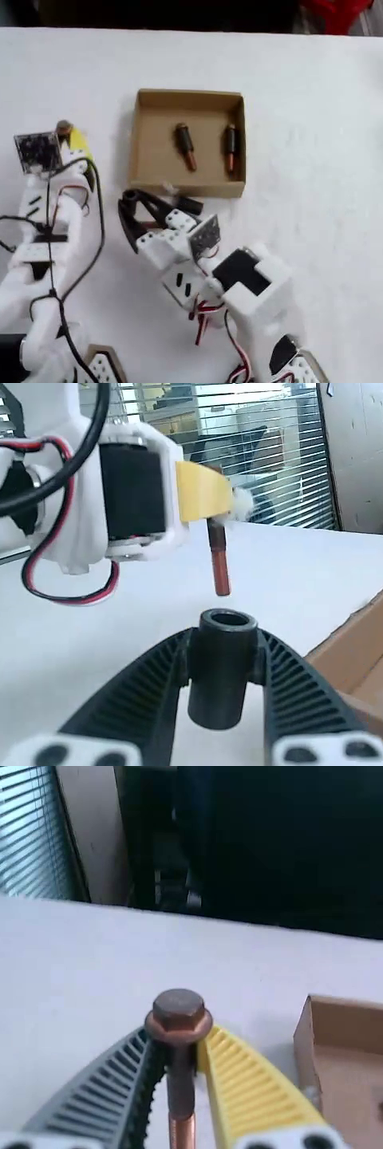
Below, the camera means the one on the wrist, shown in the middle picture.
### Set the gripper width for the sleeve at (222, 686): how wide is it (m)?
0.021m

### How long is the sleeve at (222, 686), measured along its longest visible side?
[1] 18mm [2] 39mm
2

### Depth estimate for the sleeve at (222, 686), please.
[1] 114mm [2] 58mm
1

